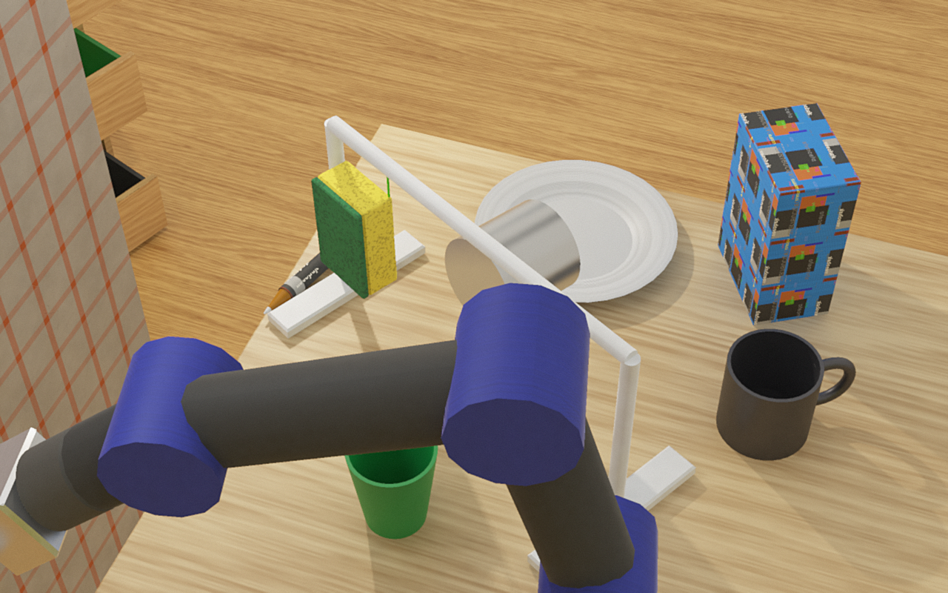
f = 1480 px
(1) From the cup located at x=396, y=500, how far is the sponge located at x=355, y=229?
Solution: 0.7 ft
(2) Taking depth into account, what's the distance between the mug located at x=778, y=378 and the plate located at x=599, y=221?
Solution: 0.8 ft
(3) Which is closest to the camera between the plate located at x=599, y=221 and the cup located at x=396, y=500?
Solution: the cup
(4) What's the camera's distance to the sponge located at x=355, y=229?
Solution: 3.9 ft
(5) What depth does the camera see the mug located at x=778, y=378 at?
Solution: 4.1 ft
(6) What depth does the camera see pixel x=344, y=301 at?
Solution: 4.4 ft
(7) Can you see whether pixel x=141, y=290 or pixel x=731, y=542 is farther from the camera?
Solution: pixel x=141, y=290
